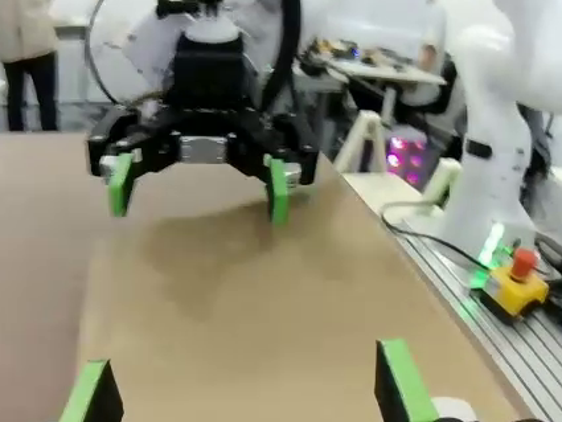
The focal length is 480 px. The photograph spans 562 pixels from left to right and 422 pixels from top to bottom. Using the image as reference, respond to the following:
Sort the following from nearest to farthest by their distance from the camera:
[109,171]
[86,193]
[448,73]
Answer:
[109,171] < [86,193] < [448,73]

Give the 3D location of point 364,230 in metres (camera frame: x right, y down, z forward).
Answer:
(0.097, 0.023, 0.554)

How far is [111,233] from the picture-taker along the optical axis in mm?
477

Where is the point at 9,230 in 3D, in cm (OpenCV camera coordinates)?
(-28.4, 2.0, 44.8)

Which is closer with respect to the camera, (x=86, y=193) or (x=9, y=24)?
(x=86, y=193)

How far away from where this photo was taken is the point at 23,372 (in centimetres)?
28.9

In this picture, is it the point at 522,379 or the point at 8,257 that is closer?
the point at 8,257

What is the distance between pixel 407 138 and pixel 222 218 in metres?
2.317

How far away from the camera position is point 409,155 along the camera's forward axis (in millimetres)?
2706

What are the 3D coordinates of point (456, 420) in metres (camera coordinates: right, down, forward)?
(0.042, 0.048, 0.099)

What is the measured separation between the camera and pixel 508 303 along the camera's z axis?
0.650m

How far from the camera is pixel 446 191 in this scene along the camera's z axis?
3.261ft

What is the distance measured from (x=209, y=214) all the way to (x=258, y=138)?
244 mm

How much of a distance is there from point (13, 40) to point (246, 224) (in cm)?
232.5

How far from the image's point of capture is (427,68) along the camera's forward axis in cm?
256.7

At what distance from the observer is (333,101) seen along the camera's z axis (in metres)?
2.460

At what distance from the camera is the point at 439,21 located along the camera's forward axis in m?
2.428

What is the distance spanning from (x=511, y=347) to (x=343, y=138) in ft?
6.821

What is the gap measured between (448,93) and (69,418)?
308.1 centimetres

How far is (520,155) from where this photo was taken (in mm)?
693

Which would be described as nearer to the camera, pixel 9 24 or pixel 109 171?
pixel 109 171

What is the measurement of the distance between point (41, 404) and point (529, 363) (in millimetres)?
598

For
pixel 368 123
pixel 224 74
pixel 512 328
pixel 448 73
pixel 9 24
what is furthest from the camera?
pixel 448 73
